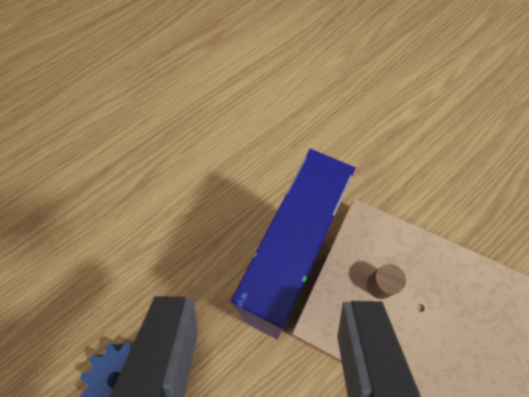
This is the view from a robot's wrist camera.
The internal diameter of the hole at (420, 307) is 0.5 cm.
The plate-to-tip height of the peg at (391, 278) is 2.2 cm.
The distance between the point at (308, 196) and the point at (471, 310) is 13.9 cm.
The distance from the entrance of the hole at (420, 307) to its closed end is 0.3 cm.
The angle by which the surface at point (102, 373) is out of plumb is 90°.
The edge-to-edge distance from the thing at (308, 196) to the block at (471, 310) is 0.6 cm.
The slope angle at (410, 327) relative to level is 0°.
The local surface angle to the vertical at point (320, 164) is 90°.
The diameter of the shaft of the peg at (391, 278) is 1.6 cm.
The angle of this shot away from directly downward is 23°.
